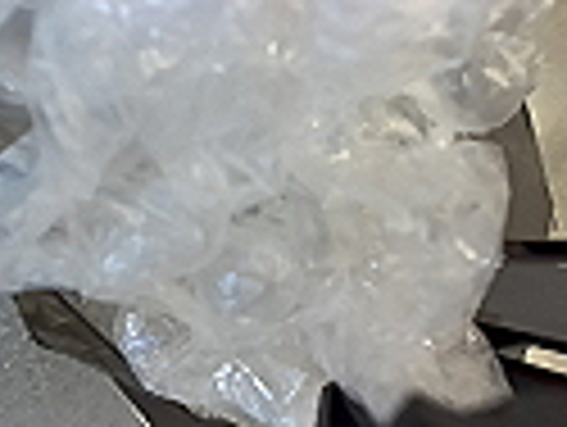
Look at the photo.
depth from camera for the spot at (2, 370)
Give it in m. 0.551
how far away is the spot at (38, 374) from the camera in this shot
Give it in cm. 57.4
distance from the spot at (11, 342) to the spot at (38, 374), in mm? 59
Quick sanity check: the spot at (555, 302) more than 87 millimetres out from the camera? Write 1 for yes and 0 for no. 1
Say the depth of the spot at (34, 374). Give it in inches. 22.4
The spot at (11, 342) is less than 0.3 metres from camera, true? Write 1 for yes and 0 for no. 0
